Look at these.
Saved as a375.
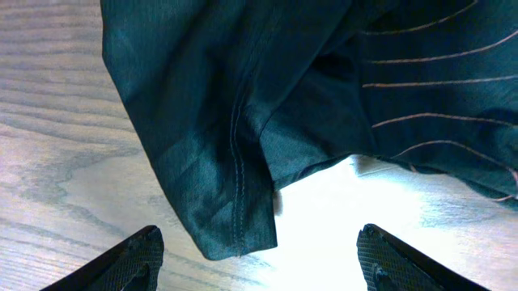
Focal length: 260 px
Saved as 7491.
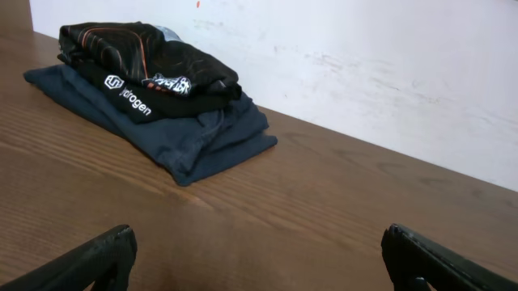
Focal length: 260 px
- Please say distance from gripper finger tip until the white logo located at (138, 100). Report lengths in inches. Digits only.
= 11.5
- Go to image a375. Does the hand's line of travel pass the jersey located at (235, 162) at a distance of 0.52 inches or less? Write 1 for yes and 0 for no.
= 0
